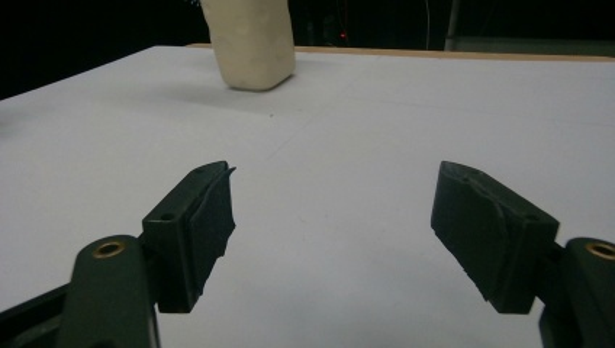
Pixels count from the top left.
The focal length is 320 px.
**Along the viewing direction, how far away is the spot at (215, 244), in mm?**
88 mm

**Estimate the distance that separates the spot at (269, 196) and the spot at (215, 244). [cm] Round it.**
13 cm

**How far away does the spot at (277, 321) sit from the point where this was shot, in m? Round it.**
0.15 m

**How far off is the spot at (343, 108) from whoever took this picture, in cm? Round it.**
32 cm

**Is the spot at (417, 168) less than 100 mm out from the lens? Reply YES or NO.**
NO

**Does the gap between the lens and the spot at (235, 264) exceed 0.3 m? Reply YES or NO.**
NO

